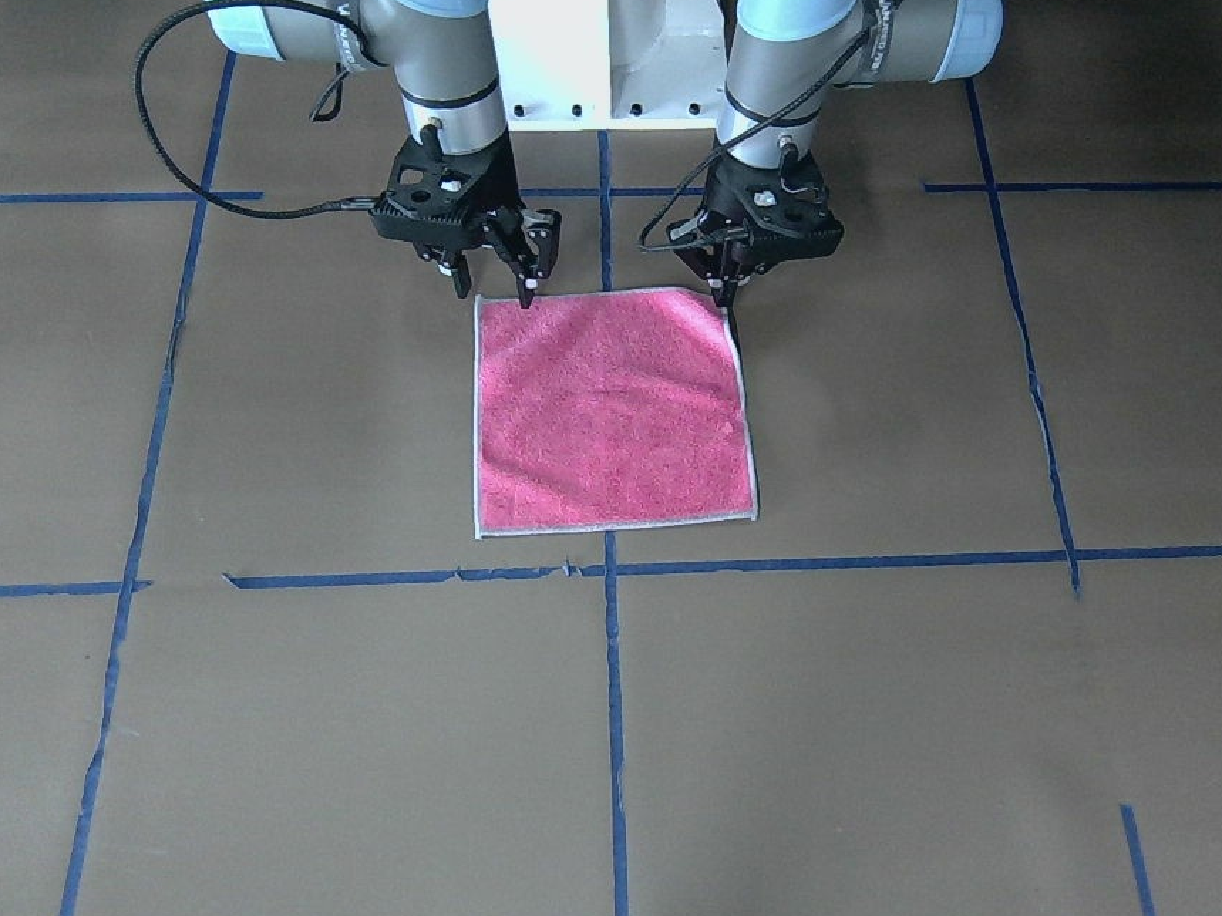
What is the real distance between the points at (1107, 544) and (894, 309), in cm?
29.3
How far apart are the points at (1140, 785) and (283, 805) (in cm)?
66.9
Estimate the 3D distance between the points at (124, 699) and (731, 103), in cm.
66.2
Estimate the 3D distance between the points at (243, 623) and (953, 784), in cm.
58.8
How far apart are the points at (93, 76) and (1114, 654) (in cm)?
114.2
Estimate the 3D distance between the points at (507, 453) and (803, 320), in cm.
30.9
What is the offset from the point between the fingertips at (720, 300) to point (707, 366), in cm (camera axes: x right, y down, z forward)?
-1.2, 6.3, -1.2
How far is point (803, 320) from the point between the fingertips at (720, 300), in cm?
8.4
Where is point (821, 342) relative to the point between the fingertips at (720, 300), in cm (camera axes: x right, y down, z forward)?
9.6, 3.8, 0.7
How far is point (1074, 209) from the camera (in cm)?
101.2
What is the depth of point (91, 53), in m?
1.043
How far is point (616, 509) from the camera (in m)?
0.851
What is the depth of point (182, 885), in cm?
72.4
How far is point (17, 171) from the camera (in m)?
0.972
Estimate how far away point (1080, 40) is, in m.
1.116
